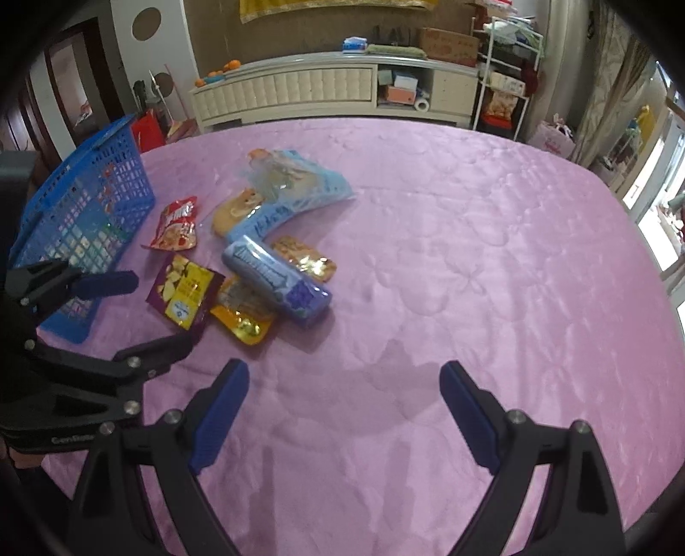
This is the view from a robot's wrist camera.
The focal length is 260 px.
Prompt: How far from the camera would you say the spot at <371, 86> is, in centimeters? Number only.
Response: 105.1

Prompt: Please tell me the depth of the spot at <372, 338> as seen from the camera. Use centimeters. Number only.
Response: 15.2

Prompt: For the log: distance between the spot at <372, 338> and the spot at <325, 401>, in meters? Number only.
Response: 0.046

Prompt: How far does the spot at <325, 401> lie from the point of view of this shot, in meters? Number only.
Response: 0.134

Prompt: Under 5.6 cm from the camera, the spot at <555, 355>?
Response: No.

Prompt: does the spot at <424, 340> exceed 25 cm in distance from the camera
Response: No.

